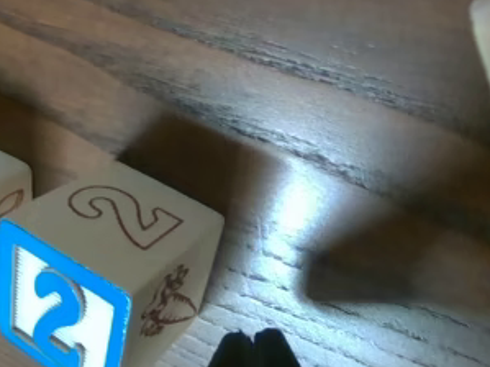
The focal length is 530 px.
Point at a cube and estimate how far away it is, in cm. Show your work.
Pixel: (110, 243)
Opposite edges: (38, 359), (156, 182)
Size in the image = sqrt((156 - 38)^2 + (359 - 182)^2) = 213 px
Physical size ≈ 4.0 cm
Depth = focal length * physical size / size in the image = 530 * 4.0 / 213 = 10.0 cm
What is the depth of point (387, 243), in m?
0.092
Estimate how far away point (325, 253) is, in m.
0.099
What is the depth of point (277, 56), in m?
0.090
